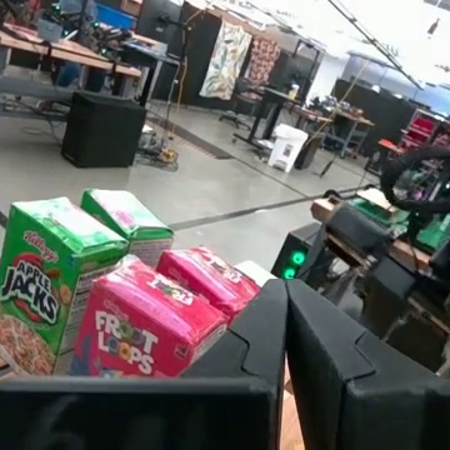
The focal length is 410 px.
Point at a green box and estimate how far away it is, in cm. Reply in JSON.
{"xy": [61, 250], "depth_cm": 25.2}
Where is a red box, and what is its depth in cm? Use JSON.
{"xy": [153, 325], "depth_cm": 21.7}
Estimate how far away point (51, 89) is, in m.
3.195
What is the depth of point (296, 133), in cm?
548.7
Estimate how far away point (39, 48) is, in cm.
278.2
